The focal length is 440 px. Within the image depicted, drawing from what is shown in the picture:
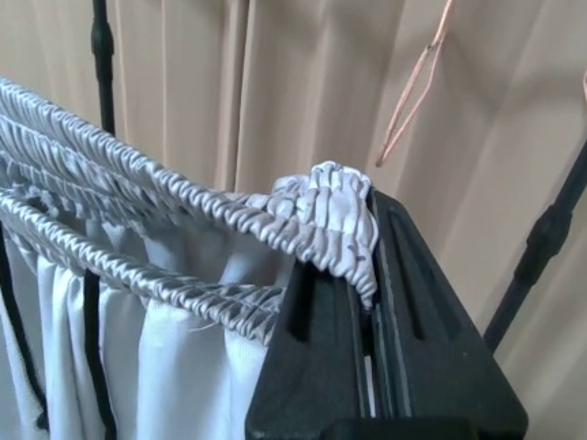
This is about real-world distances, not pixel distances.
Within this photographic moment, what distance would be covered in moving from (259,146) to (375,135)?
245 millimetres

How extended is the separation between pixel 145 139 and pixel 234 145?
11.34 inches

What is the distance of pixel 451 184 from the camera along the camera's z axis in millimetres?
743

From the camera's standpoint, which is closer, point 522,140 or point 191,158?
point 522,140

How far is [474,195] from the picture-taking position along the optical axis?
0.72 meters

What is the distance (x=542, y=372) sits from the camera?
2.706 feet

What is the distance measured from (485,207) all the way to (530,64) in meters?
0.23

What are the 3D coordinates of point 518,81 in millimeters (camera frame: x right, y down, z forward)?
(323, -200, 615)

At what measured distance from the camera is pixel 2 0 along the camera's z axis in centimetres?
112.3

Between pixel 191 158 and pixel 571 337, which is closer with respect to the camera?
pixel 571 337

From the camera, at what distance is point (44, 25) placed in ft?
3.54

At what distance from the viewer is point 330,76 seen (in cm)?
78.4

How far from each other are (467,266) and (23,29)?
47.07 inches

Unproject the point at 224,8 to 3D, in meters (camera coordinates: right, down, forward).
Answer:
(-0.126, -0.387, 0.825)

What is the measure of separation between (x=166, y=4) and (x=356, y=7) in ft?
1.23

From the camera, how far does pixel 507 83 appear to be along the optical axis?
0.62m

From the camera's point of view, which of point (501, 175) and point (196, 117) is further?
point (196, 117)

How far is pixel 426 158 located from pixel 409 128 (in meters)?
0.06

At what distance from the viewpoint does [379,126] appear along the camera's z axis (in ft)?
2.50

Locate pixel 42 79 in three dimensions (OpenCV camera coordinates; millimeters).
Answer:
(-660, -372, 1219)

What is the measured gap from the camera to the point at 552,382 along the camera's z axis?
0.82 metres
